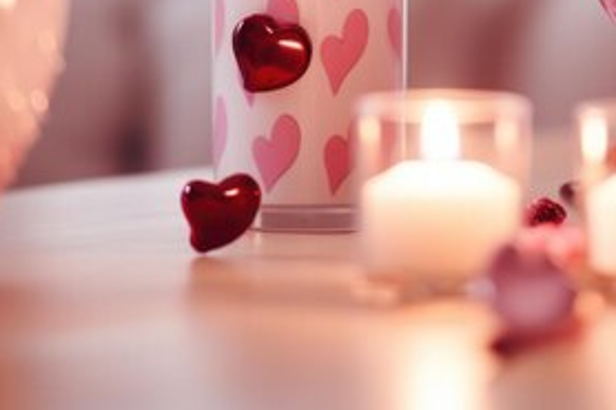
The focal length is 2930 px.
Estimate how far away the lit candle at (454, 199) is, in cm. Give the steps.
Edges: (443, 89), (443, 286)
True span ≈ 6.3 cm
Apparent span = 286 - 89 = 197 px
Depth = focal length × true span / apparent span = 2930 × 6.3 / 197 = 93.7 cm
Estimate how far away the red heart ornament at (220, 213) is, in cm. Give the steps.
Edges: (179, 204), (260, 204)
True span ≈ 2.9 cm
Apparent span = 260 - 179 = 81 px
Depth = focal length × true span / apparent span = 2930 × 2.9 / 81 = 104.9 cm
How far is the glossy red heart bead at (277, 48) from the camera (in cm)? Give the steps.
Edges: (231, 49), (312, 49)
True span ≈ 3.0 cm
Apparent span = 312 - 231 = 81 px
Depth = focal length × true span / apparent span = 2930 × 3.0 / 81 = 108.5 cm
